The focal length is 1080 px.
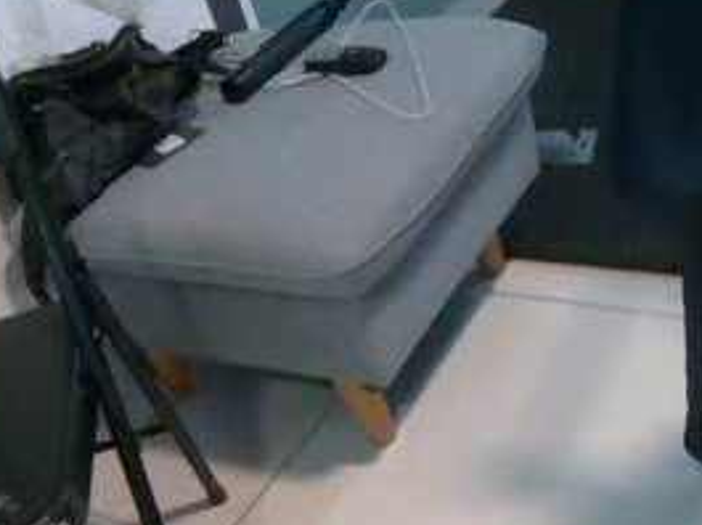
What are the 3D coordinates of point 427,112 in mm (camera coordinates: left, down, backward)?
(-79, -155, -1149)

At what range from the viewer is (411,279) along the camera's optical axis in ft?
3.618

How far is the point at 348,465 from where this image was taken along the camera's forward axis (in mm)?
1209

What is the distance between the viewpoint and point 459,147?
1128mm

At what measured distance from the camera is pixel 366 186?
1058mm

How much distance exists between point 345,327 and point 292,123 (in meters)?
0.259

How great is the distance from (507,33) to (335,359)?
447 mm

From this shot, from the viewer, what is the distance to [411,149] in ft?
3.610

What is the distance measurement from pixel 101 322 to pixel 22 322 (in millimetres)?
81

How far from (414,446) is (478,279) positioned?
30.6cm

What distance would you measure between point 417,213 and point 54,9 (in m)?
0.479

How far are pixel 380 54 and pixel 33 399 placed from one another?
591mm

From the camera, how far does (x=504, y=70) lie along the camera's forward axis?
1.224m

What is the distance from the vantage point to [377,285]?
1059mm

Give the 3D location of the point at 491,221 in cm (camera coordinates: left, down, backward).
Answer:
(-16.1, -4.5, -125.8)

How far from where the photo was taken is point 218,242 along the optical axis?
3.517ft

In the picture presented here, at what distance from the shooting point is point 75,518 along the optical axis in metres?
0.776

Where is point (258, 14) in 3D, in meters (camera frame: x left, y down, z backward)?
(0.135, -0.350, -1.565)
